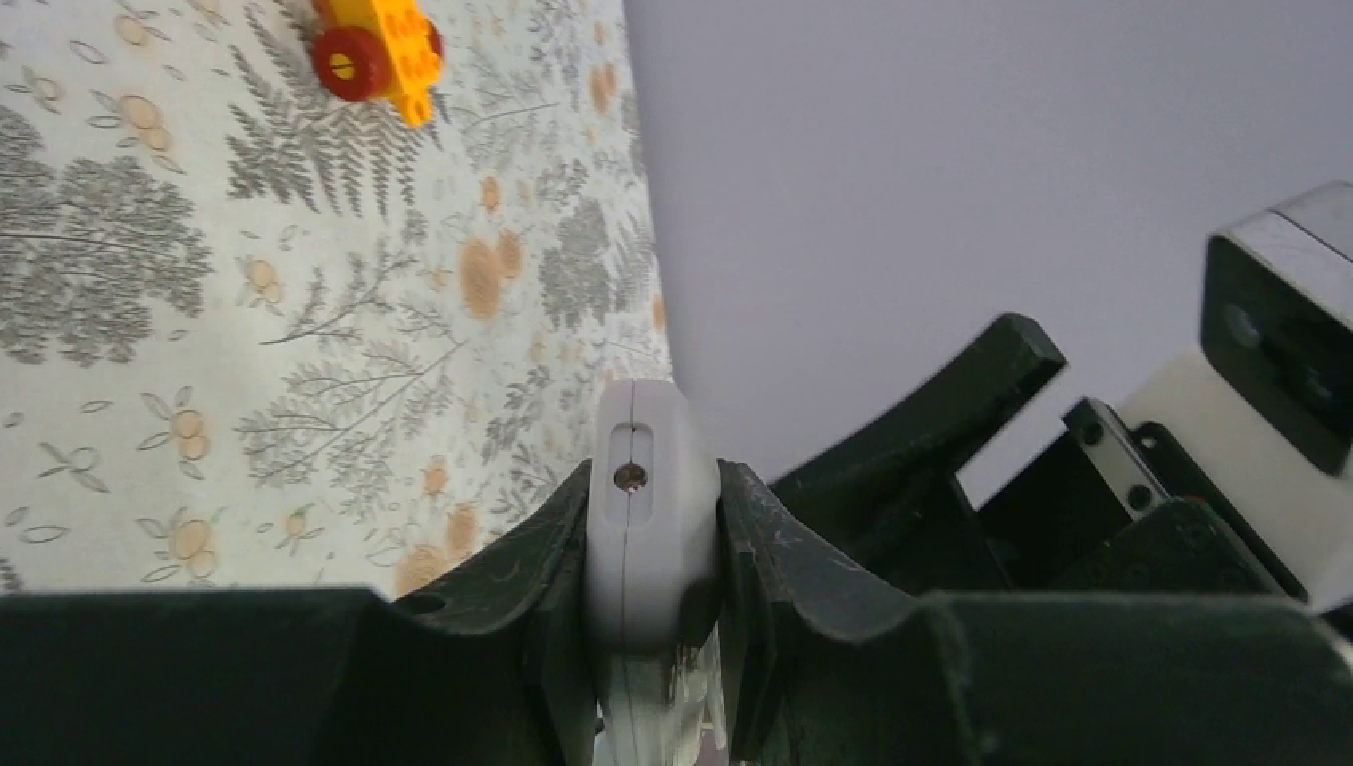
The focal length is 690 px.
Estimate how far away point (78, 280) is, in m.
0.188
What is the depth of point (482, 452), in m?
0.390
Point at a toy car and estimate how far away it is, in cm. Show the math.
Location: (378, 43)
Edge pixels: (313, 63), (441, 63)
Size in the image = 441 − 313 = 128 px
Real size ≈ 5.3 cm
Distance from the camera = focal length × real size ÷ size in the image = 690 × 5.3 ÷ 128 = 28.6 cm
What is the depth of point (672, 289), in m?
0.785
